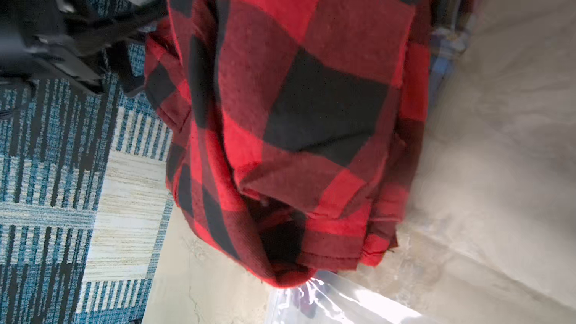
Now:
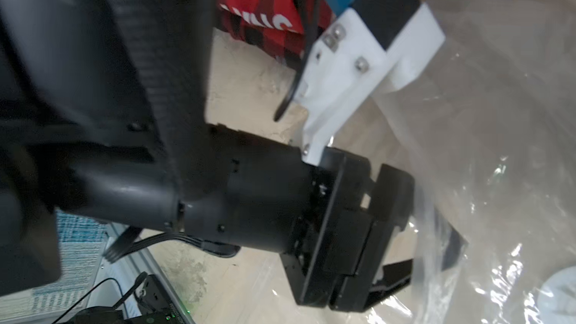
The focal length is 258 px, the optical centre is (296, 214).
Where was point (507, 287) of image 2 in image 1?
out of view
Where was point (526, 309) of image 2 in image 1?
out of view
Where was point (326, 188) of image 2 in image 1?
moved
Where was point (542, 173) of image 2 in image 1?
out of view
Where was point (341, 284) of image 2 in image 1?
out of view
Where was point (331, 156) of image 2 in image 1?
moved
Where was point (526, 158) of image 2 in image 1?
out of view
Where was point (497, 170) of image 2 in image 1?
out of view
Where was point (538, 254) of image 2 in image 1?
out of view
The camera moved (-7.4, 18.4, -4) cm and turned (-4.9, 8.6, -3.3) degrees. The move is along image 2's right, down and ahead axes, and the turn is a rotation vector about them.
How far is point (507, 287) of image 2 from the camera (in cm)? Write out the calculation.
Match in image 1: out of view, so can't triangulate
Depth ≈ 19.3 cm
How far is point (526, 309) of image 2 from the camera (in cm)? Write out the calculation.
Match in image 1: out of view, so can't triangulate
Depth ≈ 18.6 cm
